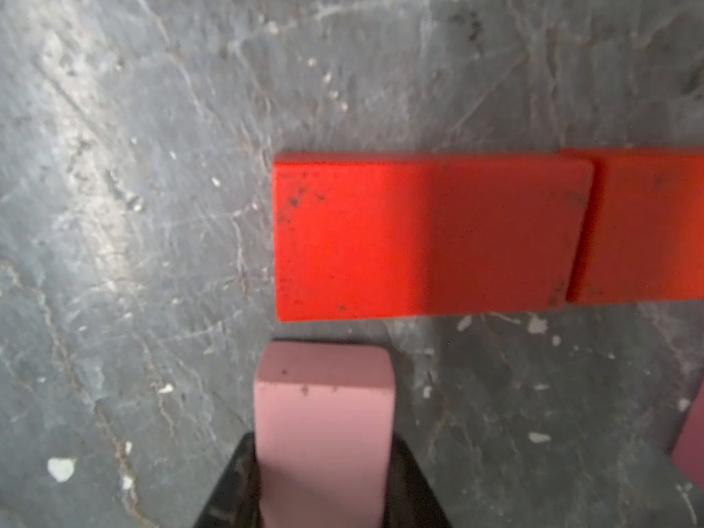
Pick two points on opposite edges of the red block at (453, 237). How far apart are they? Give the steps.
True size ~ 6.1 cm
Edge pixels: (274, 237), (578, 237)
Size in pixels = 578 - 274 = 304 px
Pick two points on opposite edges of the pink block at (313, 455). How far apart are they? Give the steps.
True size ~ 2.9 cm
Edge pixels: (257, 455), (388, 455)
Size in pixels = 388 - 257 = 131 px
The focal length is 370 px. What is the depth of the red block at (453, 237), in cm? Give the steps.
Distance from the camera = focal length * true size / size in pixels = 370 * 6.1 / 304 = 7.4 cm
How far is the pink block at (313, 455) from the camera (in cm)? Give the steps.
Distance from the camera = focal length * true size / size in pixels = 370 * 2.9 / 131 = 8.2 cm
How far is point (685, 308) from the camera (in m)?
0.102
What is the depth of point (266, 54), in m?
0.073
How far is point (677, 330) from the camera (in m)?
0.104
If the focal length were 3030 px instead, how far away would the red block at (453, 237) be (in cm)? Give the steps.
Distance from the camera = focal length * true size / size in pixels = 3030 * 6.1 / 304 = 60.8 cm
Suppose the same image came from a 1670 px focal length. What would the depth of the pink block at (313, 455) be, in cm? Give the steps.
Distance from the camera = focal length * true size / size in pixels = 1670 * 2.9 / 131 = 37.0 cm
